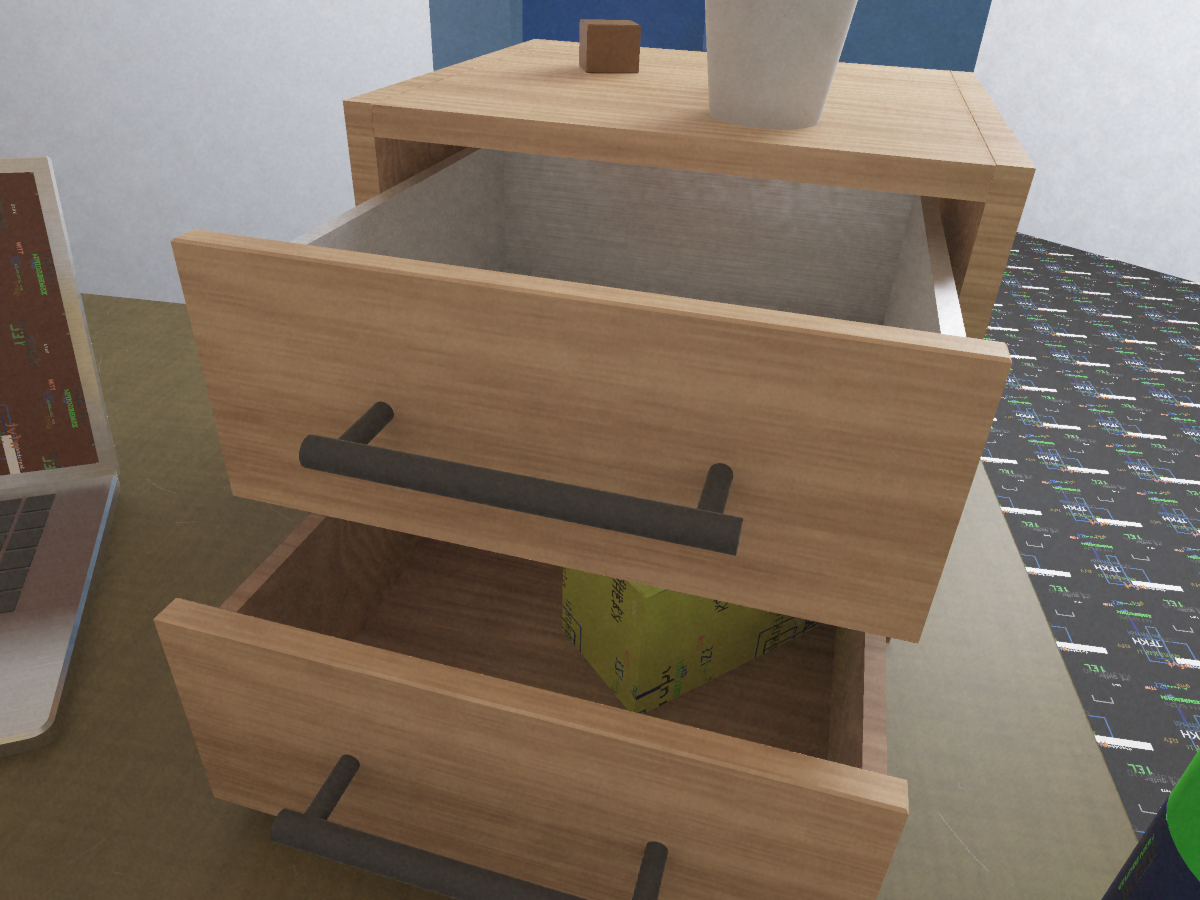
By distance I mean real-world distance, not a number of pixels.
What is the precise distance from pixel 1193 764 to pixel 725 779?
0.136m

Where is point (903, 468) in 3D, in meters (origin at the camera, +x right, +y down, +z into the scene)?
(0.089, 0.005, 0.244)

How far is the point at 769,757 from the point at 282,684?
0.171 m

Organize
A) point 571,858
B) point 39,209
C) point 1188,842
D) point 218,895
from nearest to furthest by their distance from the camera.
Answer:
point 1188,842, point 571,858, point 218,895, point 39,209

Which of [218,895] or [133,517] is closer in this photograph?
[218,895]

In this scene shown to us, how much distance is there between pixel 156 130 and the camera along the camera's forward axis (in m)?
2.091

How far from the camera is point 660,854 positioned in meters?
0.281

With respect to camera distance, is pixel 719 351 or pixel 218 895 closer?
pixel 719 351

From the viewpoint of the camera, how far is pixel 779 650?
437mm

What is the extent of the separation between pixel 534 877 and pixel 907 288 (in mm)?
310

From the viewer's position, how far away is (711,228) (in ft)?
1.634

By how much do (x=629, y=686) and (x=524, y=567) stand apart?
0.118 meters

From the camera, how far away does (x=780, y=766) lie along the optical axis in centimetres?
25.5

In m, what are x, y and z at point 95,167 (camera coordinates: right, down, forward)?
(-1.233, -0.690, 2.042)

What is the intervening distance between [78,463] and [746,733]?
1.501 feet

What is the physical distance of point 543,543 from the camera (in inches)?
11.75

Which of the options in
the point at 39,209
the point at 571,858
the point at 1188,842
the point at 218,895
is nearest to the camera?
the point at 1188,842

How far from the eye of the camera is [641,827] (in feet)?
0.928

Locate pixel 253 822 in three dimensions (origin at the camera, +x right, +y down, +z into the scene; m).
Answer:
(-0.151, 0.162, 0.363)

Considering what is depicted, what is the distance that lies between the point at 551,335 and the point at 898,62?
1.134 m

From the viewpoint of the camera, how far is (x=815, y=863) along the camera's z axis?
0.267 metres

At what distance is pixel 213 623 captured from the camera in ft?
0.975

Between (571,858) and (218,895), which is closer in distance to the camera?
(571,858)
